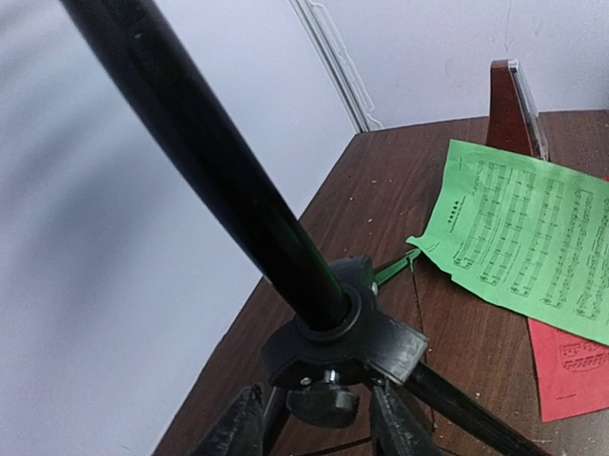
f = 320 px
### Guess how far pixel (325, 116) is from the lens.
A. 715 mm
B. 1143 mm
A

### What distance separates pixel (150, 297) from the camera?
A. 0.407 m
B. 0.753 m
A

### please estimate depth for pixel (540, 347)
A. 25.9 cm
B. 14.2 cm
A

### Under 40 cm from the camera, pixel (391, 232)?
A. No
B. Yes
A

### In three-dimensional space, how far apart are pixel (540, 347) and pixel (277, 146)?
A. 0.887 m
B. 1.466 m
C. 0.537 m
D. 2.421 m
C

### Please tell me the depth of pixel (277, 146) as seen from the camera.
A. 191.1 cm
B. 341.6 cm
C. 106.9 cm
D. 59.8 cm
D

